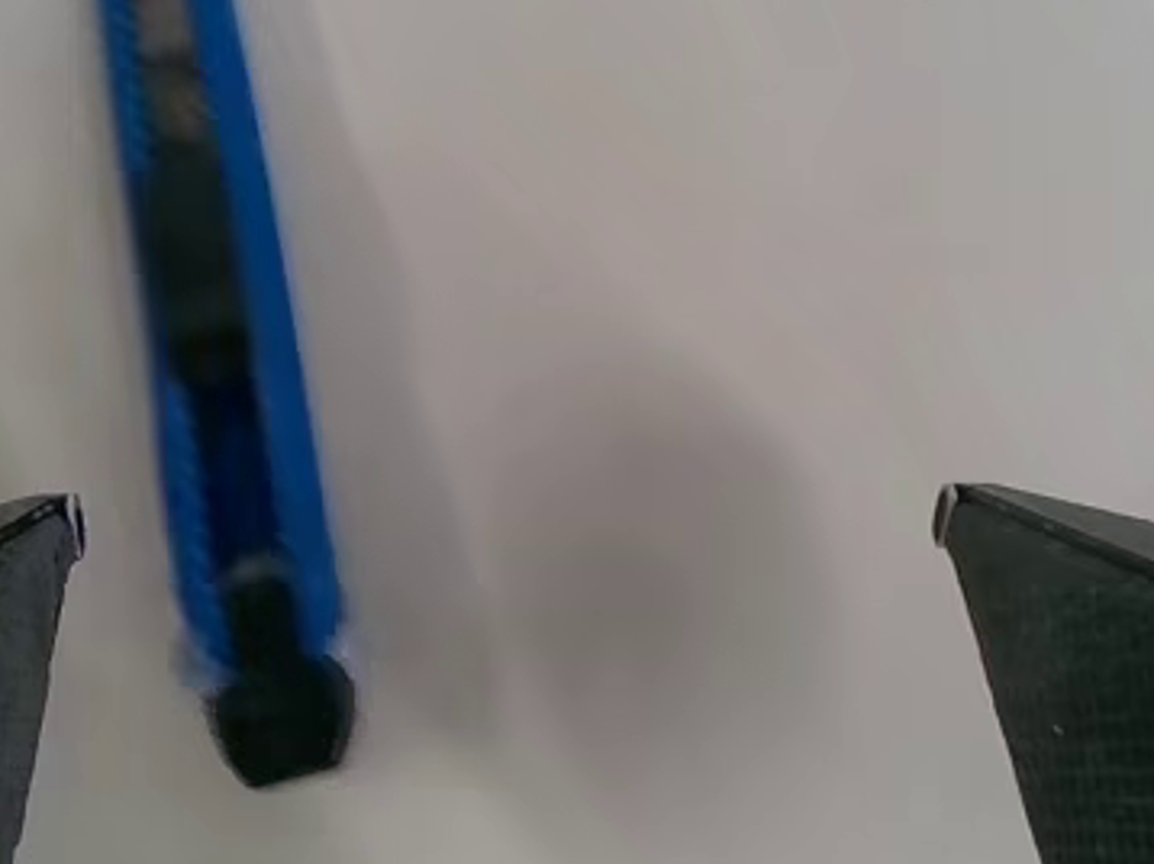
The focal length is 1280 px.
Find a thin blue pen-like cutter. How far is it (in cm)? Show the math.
Location: (253, 549)
Opposite edges: (140, 266), (277, 242)
Size in pixels = √((277 − 140)² + (266 − 242)²) = 139 px
True size ≈ 1.4 cm
Distance from the camera = focal length × true size ÷ size in pixels = 1280 × 1.4 ÷ 139 = 12.9 cm
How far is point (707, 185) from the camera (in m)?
0.129
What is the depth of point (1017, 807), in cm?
10.1
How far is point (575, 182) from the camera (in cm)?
12.8
